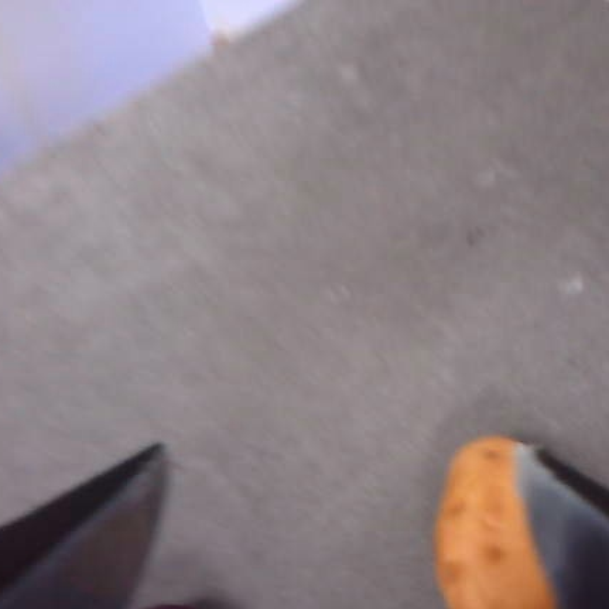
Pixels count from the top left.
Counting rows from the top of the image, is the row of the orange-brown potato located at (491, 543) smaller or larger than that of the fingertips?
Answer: larger
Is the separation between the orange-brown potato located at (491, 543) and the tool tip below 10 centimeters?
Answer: no
